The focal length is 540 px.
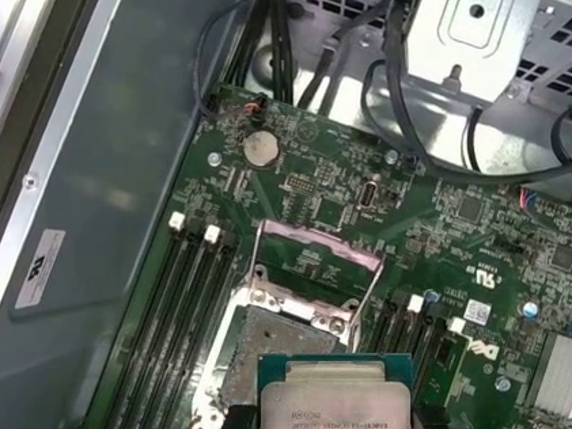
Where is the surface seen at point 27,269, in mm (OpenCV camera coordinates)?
(-90, 19, 189)

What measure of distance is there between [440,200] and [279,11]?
0.479ft

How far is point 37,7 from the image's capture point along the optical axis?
34.7cm

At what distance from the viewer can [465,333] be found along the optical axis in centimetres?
29.5

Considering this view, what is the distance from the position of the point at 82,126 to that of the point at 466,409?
9.59 inches

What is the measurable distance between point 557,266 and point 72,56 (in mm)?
265

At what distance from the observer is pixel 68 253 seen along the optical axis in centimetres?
21.5

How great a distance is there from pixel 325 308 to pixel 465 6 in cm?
16.3

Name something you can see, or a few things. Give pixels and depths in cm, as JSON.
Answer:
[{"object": "cpu cover", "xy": [340, 250], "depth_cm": 30.1}]

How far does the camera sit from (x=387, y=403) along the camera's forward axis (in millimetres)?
152

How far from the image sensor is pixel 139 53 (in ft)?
0.65

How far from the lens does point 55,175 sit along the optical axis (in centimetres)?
16.7

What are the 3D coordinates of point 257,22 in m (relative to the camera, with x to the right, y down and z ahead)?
(-0.017, -0.117, 0.329)

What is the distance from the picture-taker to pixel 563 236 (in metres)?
0.30

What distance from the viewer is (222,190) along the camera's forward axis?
30.9 centimetres

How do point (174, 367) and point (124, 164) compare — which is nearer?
point (124, 164)

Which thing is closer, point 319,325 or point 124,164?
point 124,164

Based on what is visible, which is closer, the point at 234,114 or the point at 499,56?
the point at 499,56
